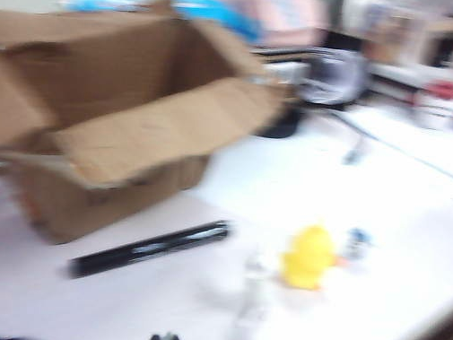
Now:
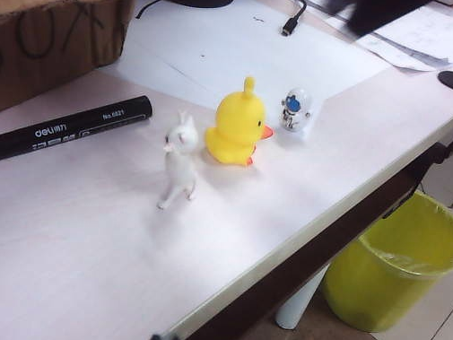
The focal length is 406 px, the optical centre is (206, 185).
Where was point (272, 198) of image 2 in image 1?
[340, 325]
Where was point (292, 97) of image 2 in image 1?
[356, 230]
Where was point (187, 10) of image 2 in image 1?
[257, 139]
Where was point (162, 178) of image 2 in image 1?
[239, 297]
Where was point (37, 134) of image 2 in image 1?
[134, 250]
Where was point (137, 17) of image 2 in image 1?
hidden
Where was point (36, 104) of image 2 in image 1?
[133, 221]
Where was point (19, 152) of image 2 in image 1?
[119, 265]
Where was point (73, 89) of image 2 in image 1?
[162, 209]
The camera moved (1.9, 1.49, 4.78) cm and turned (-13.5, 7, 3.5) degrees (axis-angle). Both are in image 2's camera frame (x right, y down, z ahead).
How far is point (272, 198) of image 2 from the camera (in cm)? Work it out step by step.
In image 1: (340, 325)
Lens distortion: small
Without the rotation = (340, 325) rotated by (13.5, -7, -3.5) degrees = (287, 215)
Shift in y = 215 - 198 = 17 px
Pixels from centre = 215 - 185 = 30 px
Depth = (focal length · move down - pixels from centre · move ahead) / shift = (406 · 1.49 - 30 · 4.78) / 17 = (604.94 - 143.4) / 17 = 461.54 / 17 = 27.1 cm
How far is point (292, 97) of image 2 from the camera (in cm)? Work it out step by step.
In image 1: (356, 230)
Lens distortion: small
Without the rotation = (356, 230) rotated by (13.5, -7, -3.5) degrees = (302, 126)
Shift in y = 126 - 97 = 29 px
Pixels from centre = 126 - 185 = -59 px
Depth = (focal length · move down - pixels from centre · move ahead) / shift = (406 · 1.49 - (-59) · 4.78) / 29 = (604.94 - (-282.02)) / 29 = 886.96 / 29 = 30.6 cm
